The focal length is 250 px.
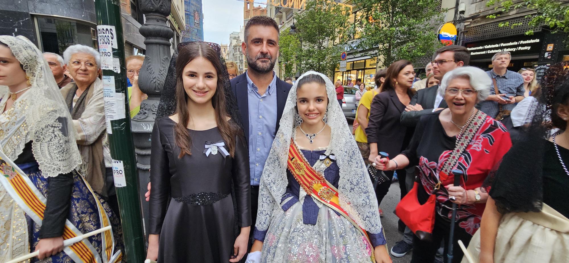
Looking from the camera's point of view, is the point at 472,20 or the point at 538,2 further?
the point at 472,20

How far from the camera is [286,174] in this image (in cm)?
188

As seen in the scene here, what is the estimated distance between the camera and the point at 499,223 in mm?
1375

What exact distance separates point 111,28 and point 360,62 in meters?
20.3

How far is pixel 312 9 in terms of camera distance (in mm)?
16312

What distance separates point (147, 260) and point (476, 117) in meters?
2.49

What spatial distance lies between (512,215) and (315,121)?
121 cm

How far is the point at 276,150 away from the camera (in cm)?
186

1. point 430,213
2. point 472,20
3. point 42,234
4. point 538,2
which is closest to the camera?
point 42,234

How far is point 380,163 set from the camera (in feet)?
6.95

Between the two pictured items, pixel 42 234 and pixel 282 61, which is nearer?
pixel 42 234

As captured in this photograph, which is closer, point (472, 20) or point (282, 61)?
point (472, 20)

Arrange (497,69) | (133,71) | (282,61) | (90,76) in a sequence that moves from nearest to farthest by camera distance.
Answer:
(90,76)
(497,69)
(133,71)
(282,61)

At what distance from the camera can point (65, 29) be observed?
6.79 meters

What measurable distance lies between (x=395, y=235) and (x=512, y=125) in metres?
1.92

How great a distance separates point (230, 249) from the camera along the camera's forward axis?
1.75 m

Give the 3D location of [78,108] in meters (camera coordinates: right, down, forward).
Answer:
(-1.98, -0.22, 2.40)

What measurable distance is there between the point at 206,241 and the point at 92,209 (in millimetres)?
955

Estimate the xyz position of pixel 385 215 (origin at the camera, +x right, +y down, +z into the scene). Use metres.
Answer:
(1.58, 1.30, 3.88)

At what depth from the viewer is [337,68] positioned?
1811cm

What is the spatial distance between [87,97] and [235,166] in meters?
1.78

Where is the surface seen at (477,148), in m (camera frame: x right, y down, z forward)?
(1.36, 0.12, 1.75)

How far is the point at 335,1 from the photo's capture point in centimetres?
2159
